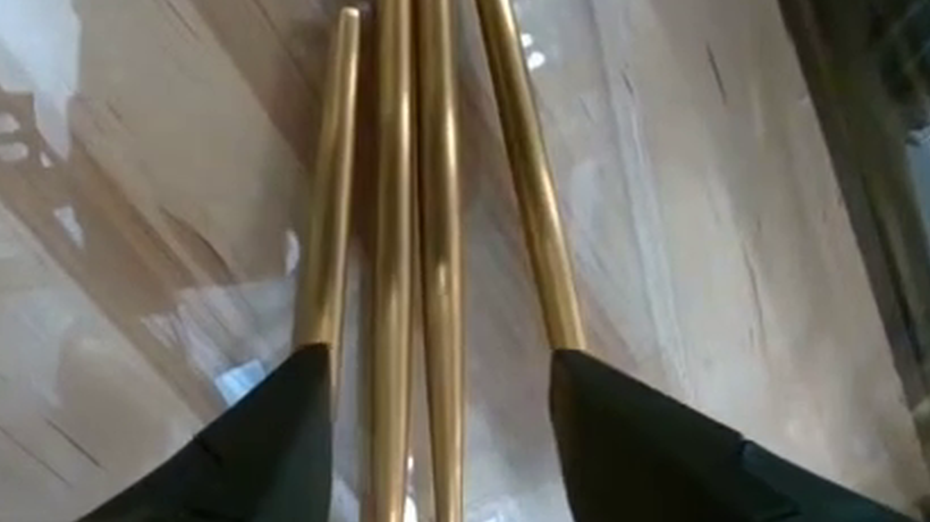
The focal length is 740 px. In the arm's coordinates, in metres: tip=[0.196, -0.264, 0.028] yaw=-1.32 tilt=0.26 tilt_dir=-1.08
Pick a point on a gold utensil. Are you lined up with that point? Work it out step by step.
Gold utensil: at (389, 386)
Where the gripper would land: (411, 304)
Gap right in the picture ~ -0.004 m
Gap up in the picture ~ -0.017 m
Picture right, in the arm's axes = (cos(yaw), sin(yaw)) = (cos(-1.32), sin(-1.32)) = (0.248, -0.969)
Picture up, in the arm's axes = (-sin(yaw), cos(yaw)) = (0.969, 0.248)
Move = gap right * picture right + gap up * picture up = -0.004 * (0.248, -0.969) + (-0.017) * (0.969, 0.248) = (-0.017, 0.000) m
Goal = tip + move = (0.196, -0.264) + (-0.017, 0.000) = (0.179, -0.264) m
Distance to move = sqrt((-0.017)**2 + 0.000**2) = 0.017 m
Lined up (within 0.02 m)? 0.017 < 0.02, so yes
